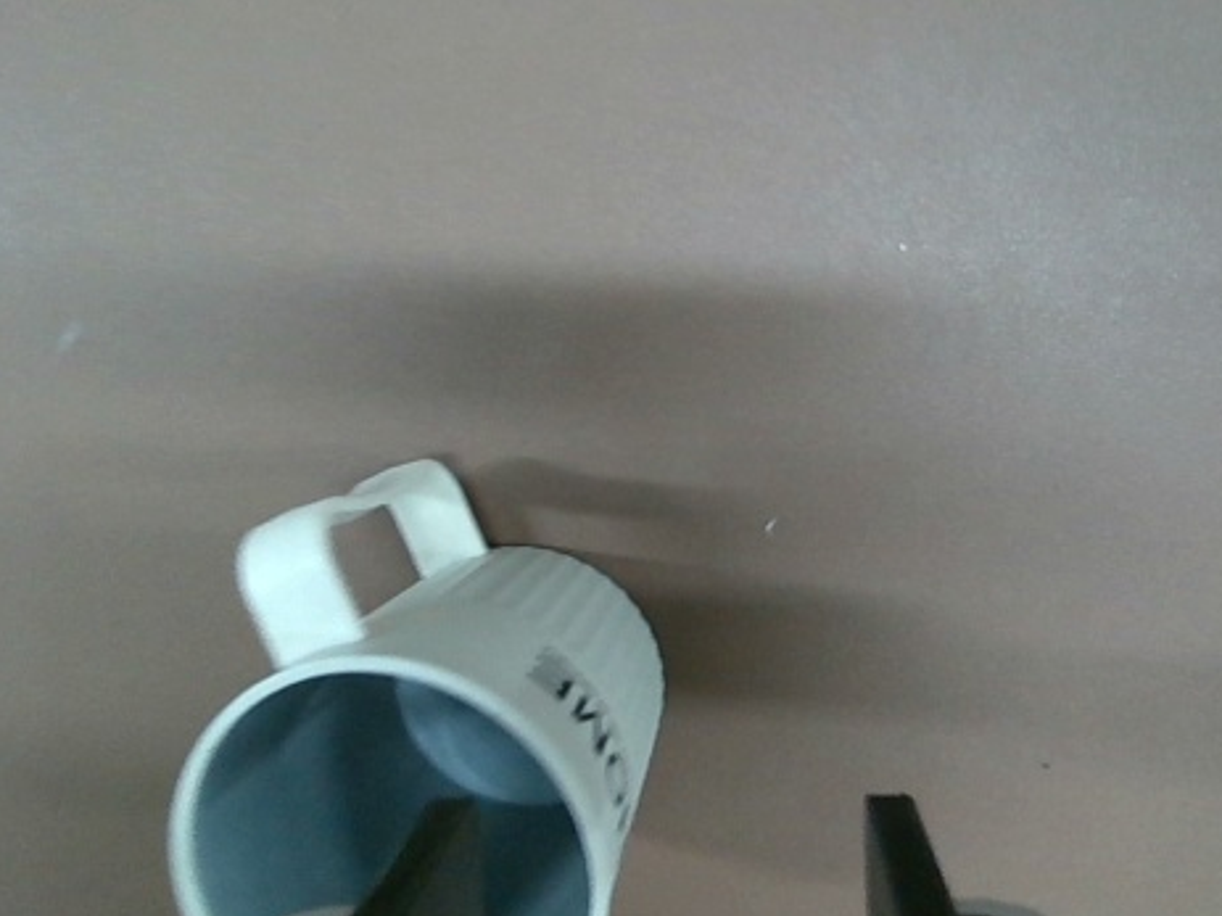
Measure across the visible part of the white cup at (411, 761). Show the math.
Actual size: about 7.9 cm
Opposite edges: (221, 711), (632, 819)
Size in pixels = sqrt((632 - 221)^2 + (819 - 711)^2) = 425 px
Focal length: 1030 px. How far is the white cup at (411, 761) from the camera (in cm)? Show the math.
Distance = focal length * actual size / size in pixels = 1030 * 7.9 / 425 = 19.1 cm
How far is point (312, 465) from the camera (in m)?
0.273
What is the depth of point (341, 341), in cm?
26.7
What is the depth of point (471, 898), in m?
0.153
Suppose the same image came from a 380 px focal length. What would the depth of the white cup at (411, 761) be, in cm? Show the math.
Distance = focal length * actual size / size in pixels = 380 * 7.9 / 425 = 7.1 cm
